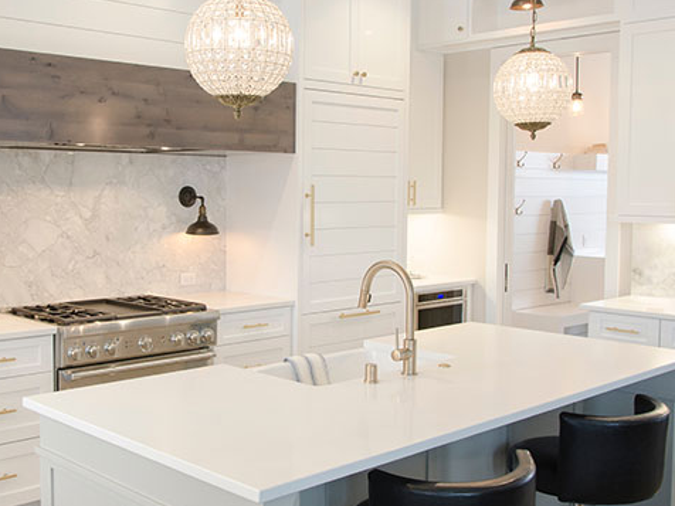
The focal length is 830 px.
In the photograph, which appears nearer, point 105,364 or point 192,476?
point 192,476

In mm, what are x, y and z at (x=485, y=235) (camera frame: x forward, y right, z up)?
(6009, 1048, 121)

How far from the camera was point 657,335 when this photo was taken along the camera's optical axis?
4.58 metres

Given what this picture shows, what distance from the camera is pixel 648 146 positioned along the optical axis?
483 cm

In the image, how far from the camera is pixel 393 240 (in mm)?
5265

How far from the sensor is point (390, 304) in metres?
5.31

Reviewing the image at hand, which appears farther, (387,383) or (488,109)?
(488,109)

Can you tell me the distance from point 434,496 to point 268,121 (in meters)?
2.93

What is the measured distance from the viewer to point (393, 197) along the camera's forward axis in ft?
17.2

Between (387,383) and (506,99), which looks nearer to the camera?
(387,383)

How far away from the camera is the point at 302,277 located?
15.5 feet

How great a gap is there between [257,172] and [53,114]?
1.48 meters

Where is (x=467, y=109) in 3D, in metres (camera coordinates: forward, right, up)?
(6.07, 0.93, 1.03)

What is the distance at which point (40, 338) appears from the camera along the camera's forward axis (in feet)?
11.9

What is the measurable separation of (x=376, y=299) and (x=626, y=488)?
2676mm

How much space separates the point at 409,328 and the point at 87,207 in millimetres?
2320

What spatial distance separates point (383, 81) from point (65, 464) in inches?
136

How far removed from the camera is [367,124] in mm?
5055

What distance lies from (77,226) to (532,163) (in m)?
3.94

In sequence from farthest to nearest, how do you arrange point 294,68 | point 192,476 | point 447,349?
1. point 294,68
2. point 447,349
3. point 192,476

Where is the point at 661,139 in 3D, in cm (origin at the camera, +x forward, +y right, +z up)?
(479, 180, 63)

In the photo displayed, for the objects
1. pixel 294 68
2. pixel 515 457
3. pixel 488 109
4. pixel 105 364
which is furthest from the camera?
pixel 488 109

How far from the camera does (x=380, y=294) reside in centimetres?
523
